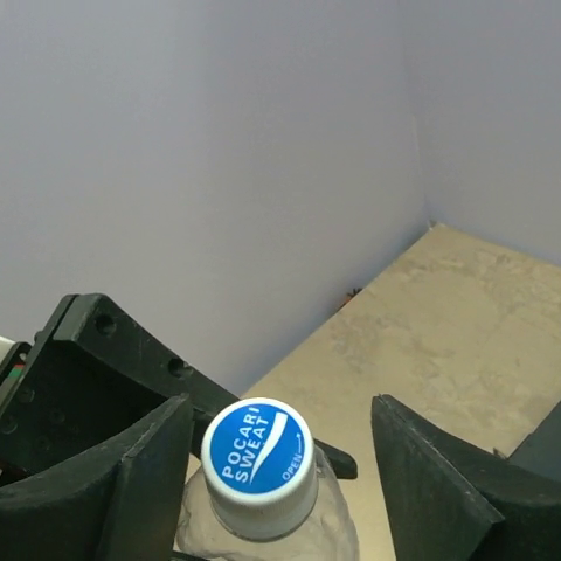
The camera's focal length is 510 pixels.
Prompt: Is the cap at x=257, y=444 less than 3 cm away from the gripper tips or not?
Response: Yes

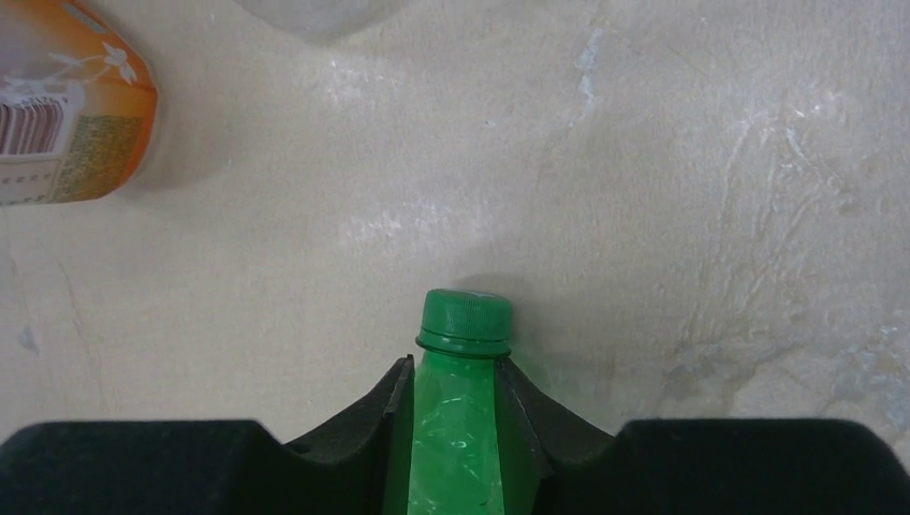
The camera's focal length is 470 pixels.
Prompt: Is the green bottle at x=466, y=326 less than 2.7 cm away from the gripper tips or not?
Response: Yes

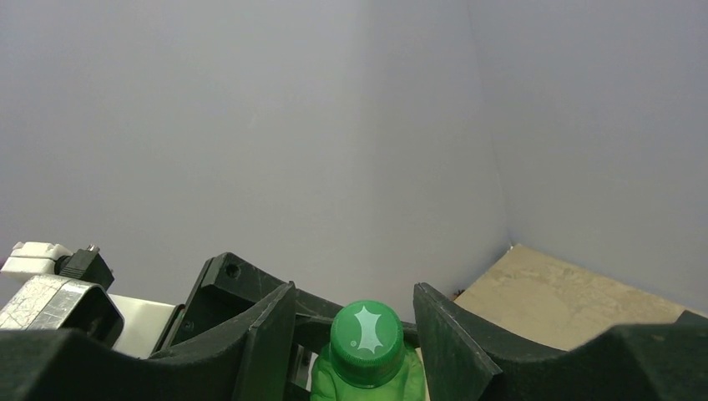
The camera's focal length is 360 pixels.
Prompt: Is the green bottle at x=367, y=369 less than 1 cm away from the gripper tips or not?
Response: No

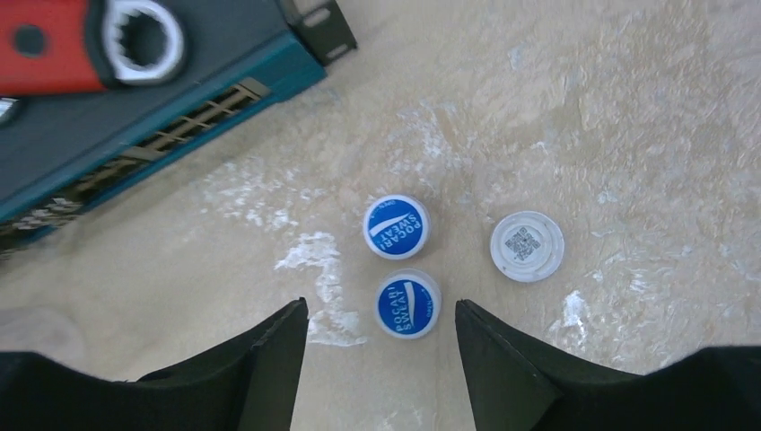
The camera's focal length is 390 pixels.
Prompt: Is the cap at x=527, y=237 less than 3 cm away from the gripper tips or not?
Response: No

